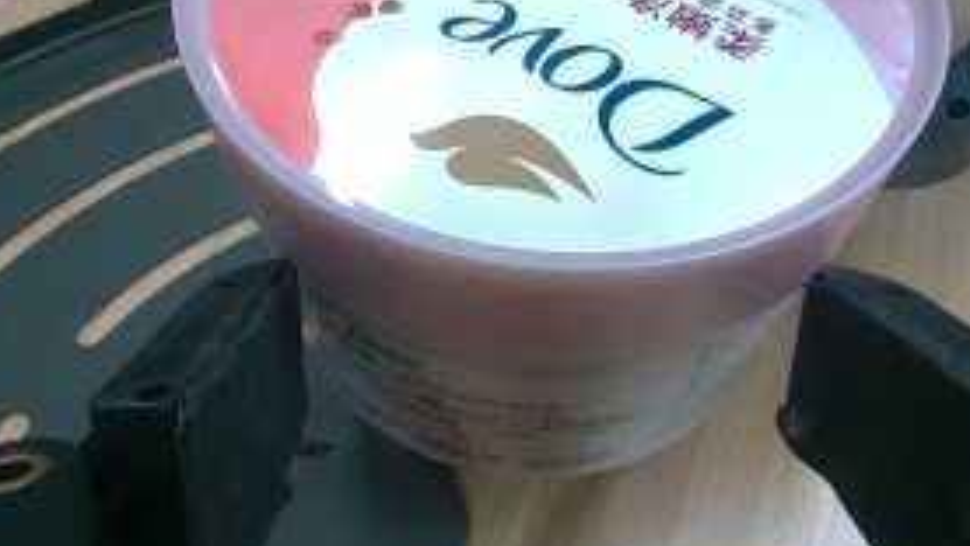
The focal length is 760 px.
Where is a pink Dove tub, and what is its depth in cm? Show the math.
Pixel: (565, 82)
Opposite edges: (232, 169), (887, 169)
Apparent size = 887 - 232 = 655 px
True size ≈ 6.2 cm
Distance = focal length · true size / apparent size = 760 · 6.2 / 655 = 7.2 cm
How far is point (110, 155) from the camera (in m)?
0.225
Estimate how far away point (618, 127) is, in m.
0.071
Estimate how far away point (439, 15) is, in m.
0.078
